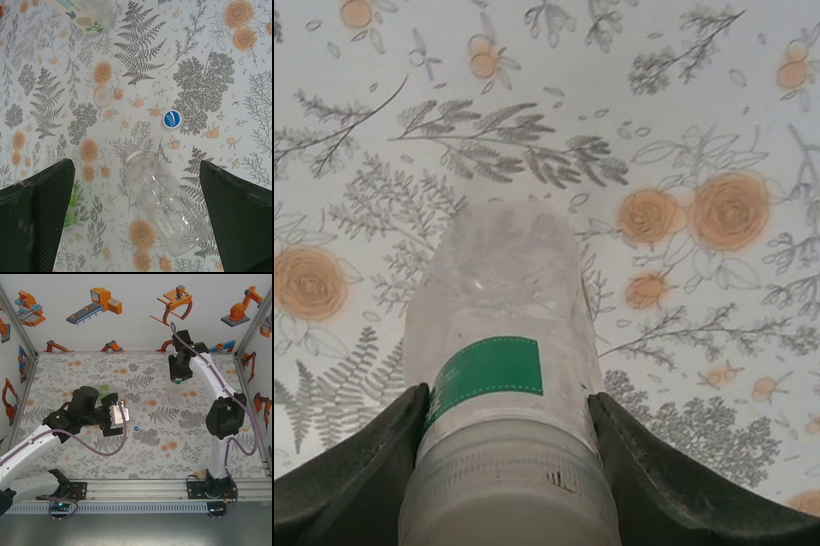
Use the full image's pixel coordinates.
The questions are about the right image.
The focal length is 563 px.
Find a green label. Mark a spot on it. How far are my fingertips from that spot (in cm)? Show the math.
Where the fingertips would meet: pixel (509, 399), depth ≈ 14.9 cm
Green label: pixel (485, 375), depth ≈ 12.6 cm
Ahead = object depth − fingertip depth = 12.6 − 14.9 = -2.3 cm
Right of the fingertips ≈ -0.5 cm
Down from the fingertips ≈ -0.8 cm
Straight-line distance = √(ahead² + right² + down²) = √((-2.3)² + (-0.5)² + (-0.8)²) = 2.5 cm
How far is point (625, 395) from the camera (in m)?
0.317
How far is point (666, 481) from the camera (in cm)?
8.4
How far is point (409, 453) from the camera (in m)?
0.112
